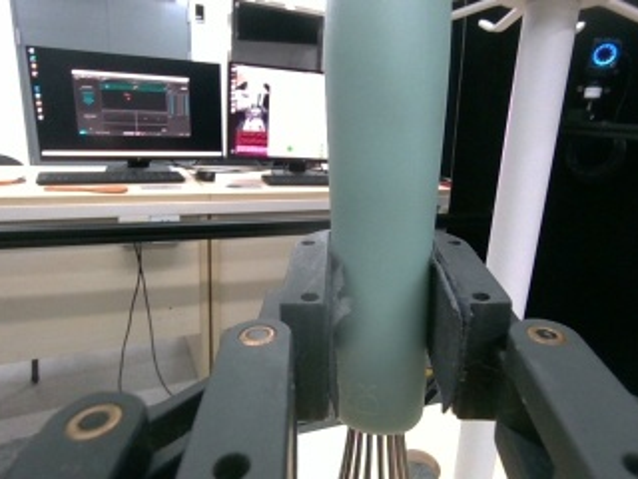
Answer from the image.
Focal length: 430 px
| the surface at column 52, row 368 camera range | 1837 millimetres |
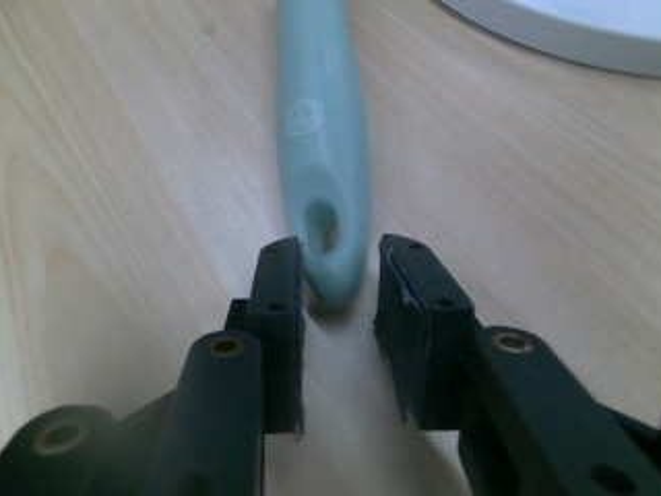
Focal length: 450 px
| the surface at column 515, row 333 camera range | 72 millimetres |
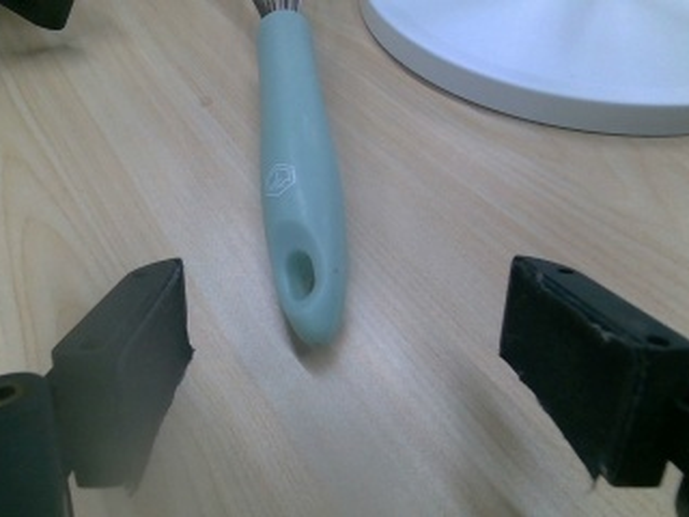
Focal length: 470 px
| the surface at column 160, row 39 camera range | 220 millimetres |
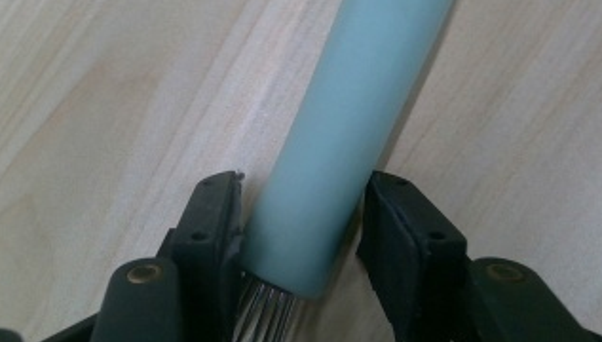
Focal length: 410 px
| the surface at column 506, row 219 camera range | 115 millimetres |
